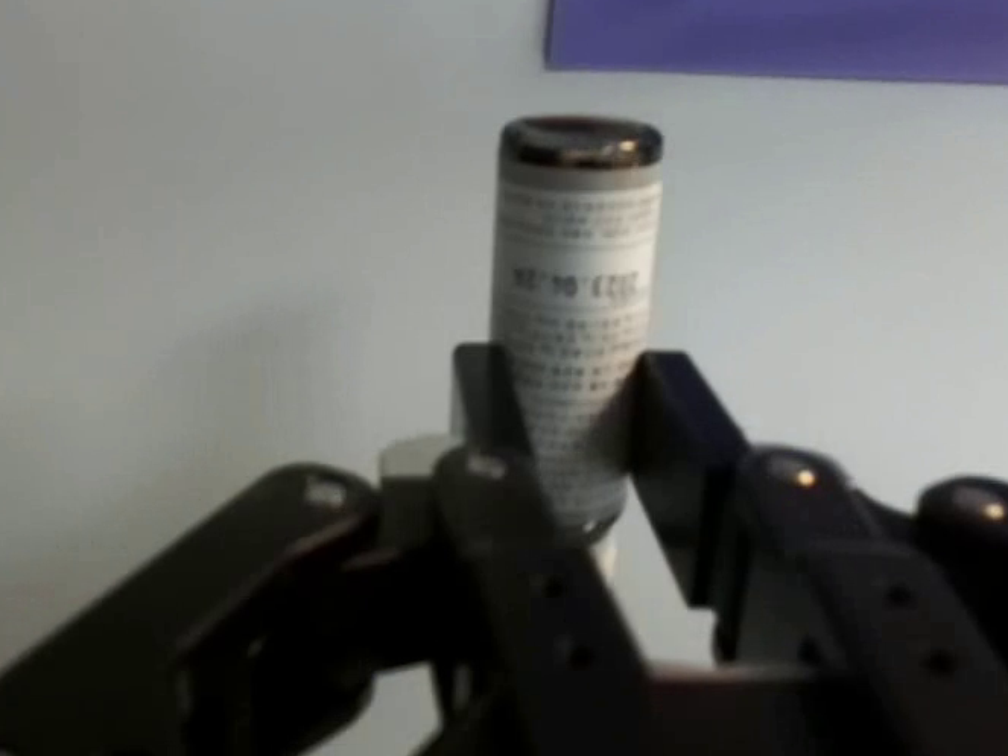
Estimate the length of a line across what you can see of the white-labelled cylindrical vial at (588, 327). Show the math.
True size: about 2.3 cm
Edge pixels: (492, 322), (647, 331)
Size in the image = sqrt((647 - 492)^2 + (331 - 322)^2) = 155 px
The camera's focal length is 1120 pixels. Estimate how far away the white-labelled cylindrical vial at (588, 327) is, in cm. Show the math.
Depth = focal length * true size / size in the image = 1120 * 2.3 / 155 = 16.6 cm
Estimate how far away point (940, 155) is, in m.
0.27
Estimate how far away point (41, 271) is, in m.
0.28
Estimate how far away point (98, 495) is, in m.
0.31
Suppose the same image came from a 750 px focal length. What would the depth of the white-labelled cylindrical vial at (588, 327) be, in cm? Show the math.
Depth = focal length * true size / size in the image = 750 * 2.3 / 155 = 11.1 cm
